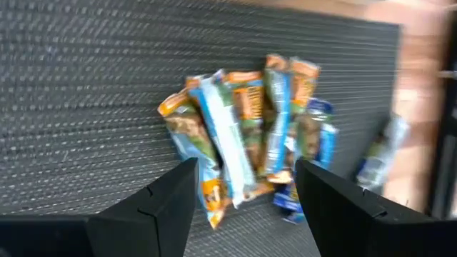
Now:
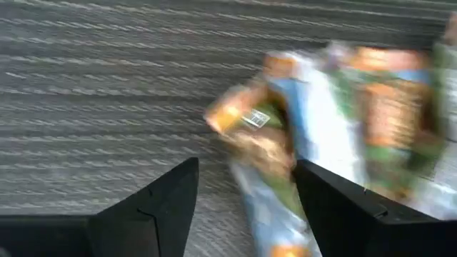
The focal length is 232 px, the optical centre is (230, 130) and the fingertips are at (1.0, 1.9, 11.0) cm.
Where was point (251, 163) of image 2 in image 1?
[181, 132]
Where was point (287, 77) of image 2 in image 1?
[196, 89]
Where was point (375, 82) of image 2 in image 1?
[239, 87]
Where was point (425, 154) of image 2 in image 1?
[269, 121]
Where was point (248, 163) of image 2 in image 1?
[180, 132]
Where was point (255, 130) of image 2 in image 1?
[182, 114]
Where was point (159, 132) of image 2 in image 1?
[130, 125]
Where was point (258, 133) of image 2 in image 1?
[185, 116]
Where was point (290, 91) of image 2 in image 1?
[198, 95]
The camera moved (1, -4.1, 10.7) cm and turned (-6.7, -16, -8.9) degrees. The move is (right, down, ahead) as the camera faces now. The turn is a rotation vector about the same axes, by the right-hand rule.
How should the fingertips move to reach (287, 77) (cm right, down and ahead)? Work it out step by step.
Same point in image 1: (196, 89)
Lens distortion: small
With the camera's turn undone = (196, 89) rotated by (6.7, 16, 8.9) degrees = (270, 60)
Parallax in x = 270 - 287 = -17 px
Pixels from centre = 270 - 230 = 40 px
Depth = (focal length · move right - pixels from centre · move ahead) / parallax = (232 · 1 - 40 · 10.7) / (-17) = (232 - 428) / (-17) = -196 / (-17) = 11.5 cm
Right of the camera = (x - centre x) · depth / focal length = (287 - 230) · 11.5 / 232 = 2.8 cm
Down from the camera = (y - centre y) · depth / focal length = (77 - 130) · 11.5 / 232 = -2.6 cm
Offset = (right, down, depth) - fingertips = (2.8, -2.6, 11.5) - (1.0, 1.9, 11.0) = (1.8, -4.5, 0.5) cm
Between the fingers? no
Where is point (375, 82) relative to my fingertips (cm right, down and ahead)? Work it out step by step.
Same point in image 1: (239, 87)
Lens distortion: small
With the camera's turn undone = (239, 87) rotated by (6.7, 16, 8.9) degrees = (317, 62)
Parallax in x = 317 - 375 = -58 px
Pixels from centre = 317 - 230 = 87 px
Depth = (focal length · move right - pixels from centre · move ahead) / parallax = (232 · 1 - 87 · 10.7) / (-58) = (232 - 930.9) / (-58) = -698.9 / (-58) = 12.0 cm
Right of the camera = (x - centre x) · depth / focal length = (375 - 230) · 12.0 / 232 = 7.5 cm
Down from the camera = (y - centre y) · depth / focal length = (82 - 130) · 12.0 / 232 = -2.5 cm
Offset = (right, down, depth) - fingertips = (7.5, -2.5, 12.0) - (1.0, 1.9, 11.0) = (6.5, -4.4, 1.0) cm
Between the fingers? no
